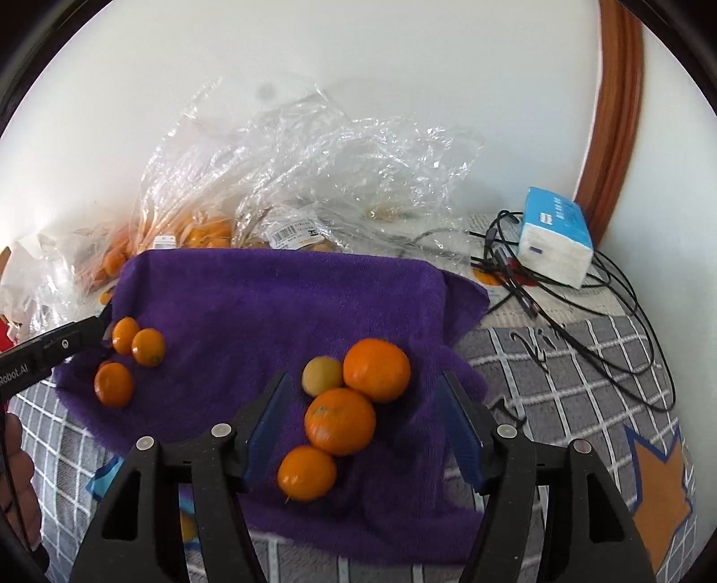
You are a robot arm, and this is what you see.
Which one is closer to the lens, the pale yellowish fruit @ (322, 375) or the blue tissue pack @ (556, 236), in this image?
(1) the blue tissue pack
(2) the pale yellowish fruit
(2)
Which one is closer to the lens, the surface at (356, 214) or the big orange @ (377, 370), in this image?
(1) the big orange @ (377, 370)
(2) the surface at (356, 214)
(1)
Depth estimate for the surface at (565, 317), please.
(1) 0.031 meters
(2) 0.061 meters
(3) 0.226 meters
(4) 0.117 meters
(3)
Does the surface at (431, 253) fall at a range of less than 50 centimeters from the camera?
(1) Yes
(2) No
(1)
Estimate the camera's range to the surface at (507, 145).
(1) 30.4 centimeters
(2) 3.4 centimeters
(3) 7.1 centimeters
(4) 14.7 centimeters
(1)
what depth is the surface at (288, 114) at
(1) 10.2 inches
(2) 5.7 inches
(1)
